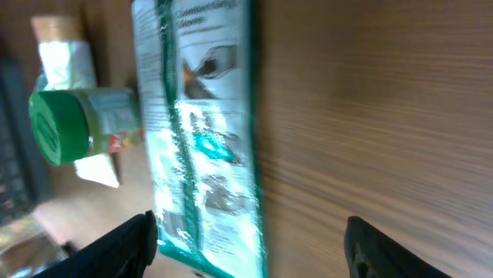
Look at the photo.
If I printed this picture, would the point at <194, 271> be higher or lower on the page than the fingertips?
Lower
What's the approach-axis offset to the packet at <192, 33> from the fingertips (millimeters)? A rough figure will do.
Around 124 mm
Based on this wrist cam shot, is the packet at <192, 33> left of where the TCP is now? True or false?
True
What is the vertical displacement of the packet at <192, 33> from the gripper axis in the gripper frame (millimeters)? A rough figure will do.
Up 65 mm
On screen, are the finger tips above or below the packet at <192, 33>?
Below
